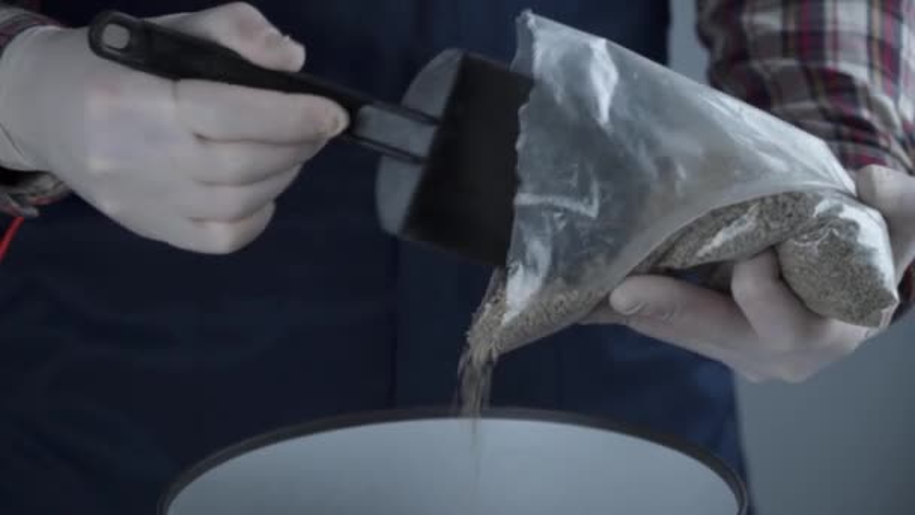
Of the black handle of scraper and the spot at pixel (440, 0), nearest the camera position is the black handle of scraper.
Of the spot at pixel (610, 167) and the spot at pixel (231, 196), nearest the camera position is the spot at pixel (610, 167).
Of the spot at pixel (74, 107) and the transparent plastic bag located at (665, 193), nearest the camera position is the transparent plastic bag located at (665, 193).
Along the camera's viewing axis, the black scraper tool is 939 millimeters out.
